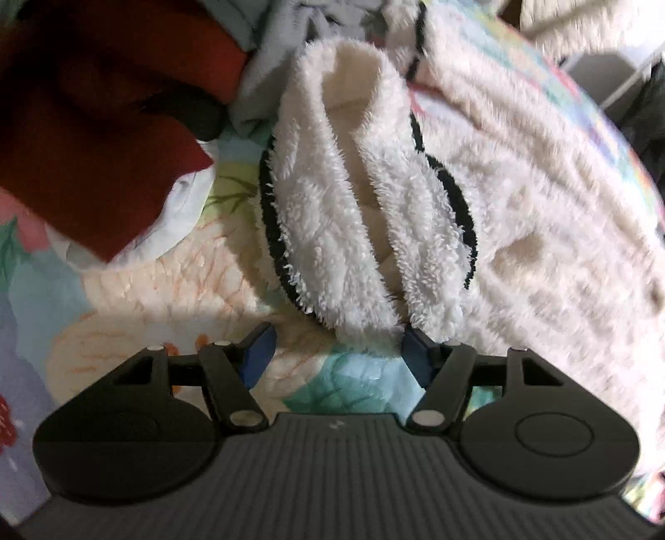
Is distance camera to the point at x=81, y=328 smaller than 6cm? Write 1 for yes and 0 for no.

0

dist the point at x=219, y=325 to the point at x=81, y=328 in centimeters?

9.3

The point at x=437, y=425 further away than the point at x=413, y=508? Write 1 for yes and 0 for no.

1

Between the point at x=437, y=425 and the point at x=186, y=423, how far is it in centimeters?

5.5

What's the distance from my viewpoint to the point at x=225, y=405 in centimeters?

6.5

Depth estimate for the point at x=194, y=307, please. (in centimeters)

16.7

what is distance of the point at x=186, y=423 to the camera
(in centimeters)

5.5

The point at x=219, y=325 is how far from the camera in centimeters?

16.8

